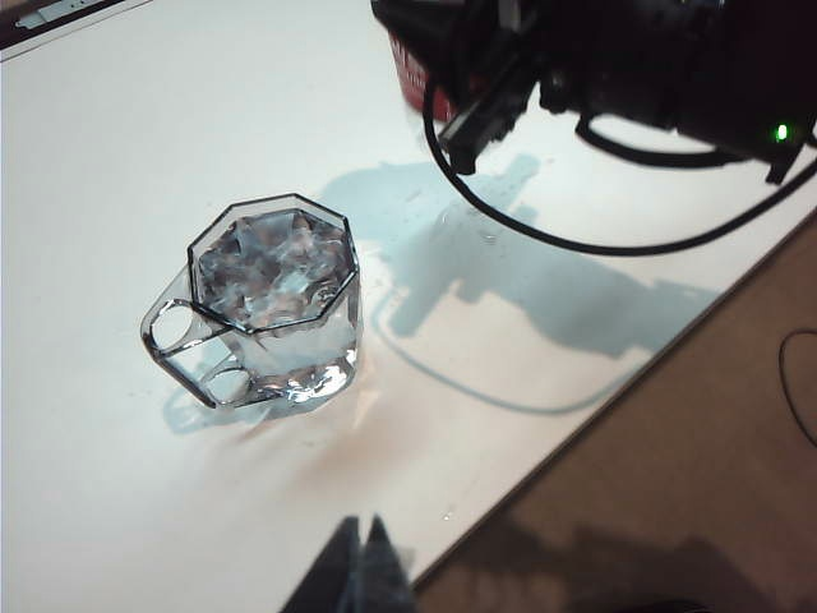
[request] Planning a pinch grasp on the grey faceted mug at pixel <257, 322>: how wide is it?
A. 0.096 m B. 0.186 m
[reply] A
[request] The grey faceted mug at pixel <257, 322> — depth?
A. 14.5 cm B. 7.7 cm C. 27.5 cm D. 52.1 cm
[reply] C
